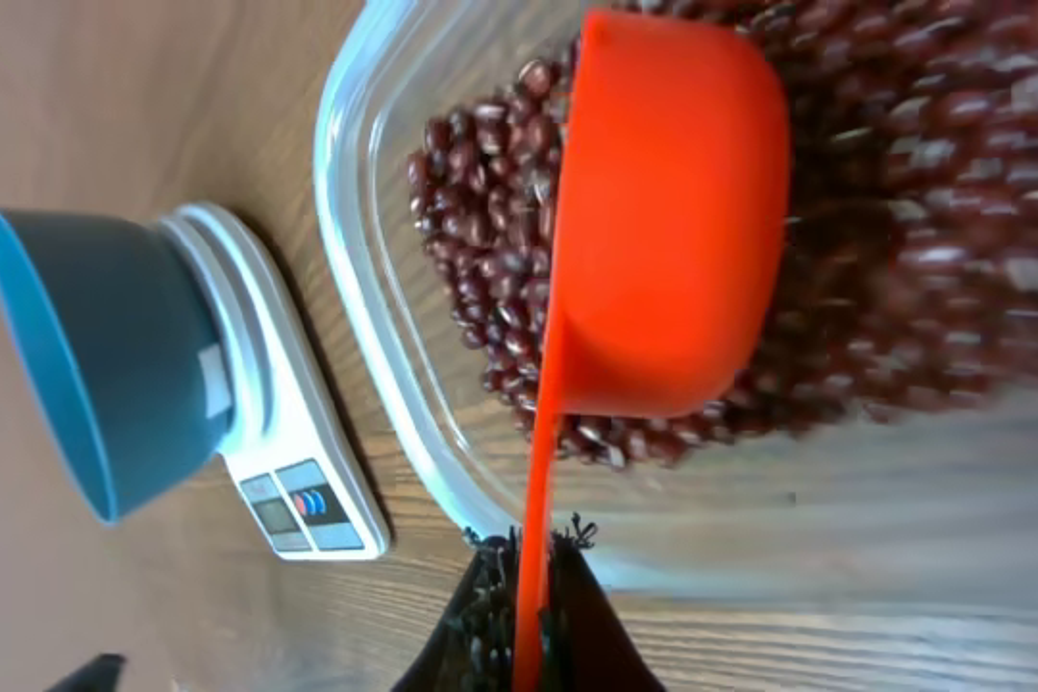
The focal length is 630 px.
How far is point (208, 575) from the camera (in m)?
0.64
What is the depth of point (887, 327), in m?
0.11
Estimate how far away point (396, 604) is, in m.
0.35
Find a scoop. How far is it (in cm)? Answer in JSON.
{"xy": [675, 152], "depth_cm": 8.8}
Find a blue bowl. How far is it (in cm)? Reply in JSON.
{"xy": [108, 314], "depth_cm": 26.6}
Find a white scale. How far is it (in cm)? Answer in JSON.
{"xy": [291, 462], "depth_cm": 34.0}
